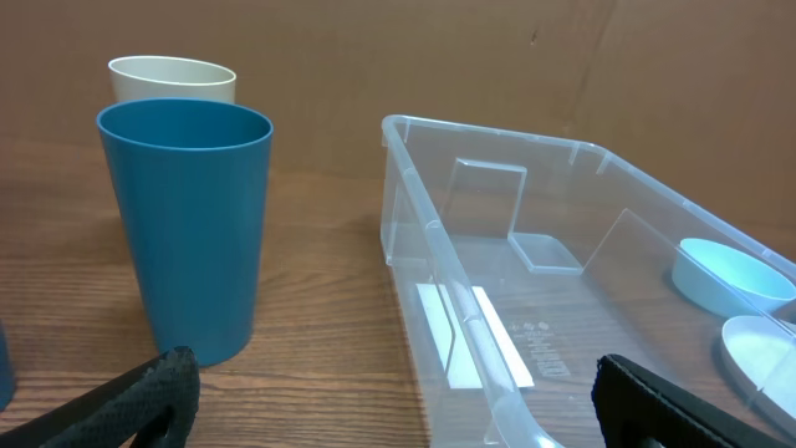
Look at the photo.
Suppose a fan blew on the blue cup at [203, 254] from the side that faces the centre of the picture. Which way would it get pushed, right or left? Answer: left
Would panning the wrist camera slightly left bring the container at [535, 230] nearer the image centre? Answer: no
